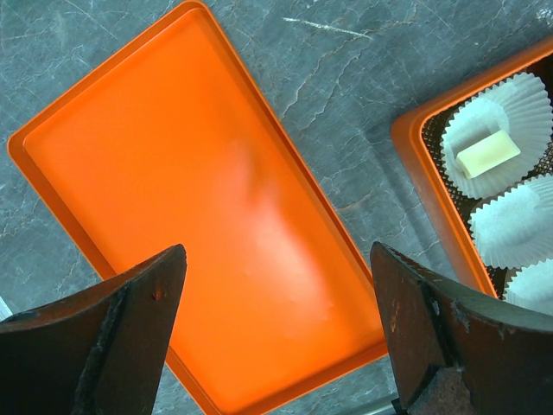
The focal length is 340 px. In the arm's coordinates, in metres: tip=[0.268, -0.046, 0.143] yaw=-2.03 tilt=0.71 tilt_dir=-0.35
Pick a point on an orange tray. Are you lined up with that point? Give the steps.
Orange tray: pixel (164, 151)
Spot straight below the gripper: (294, 203)
Gap right in the picture ~ -0.107 m
Gap up in the picture ~ 0.043 m
Picture right, in the arm's axes = (cos(yaw), sin(yaw)) = (cos(-2.03), sin(-2.03)) = (-0.443, -0.896)
Picture up, in the arm's axes = (-sin(yaw), cos(yaw)) = (0.896, -0.443)
Move = gap right * picture right + gap up * picture up = -0.107 * (-0.443, -0.896) + 0.043 * (0.896, -0.443) = (0.086, 0.077) m
Goal = tip + move = (0.268, -0.046) + (0.086, 0.077) = (0.354, 0.031) m
Length of the move = sqrt(0.086**2 + 0.077**2) = 0.115 m
Lined up (within 0.02 m)? 0.115 >= 0.02, so no
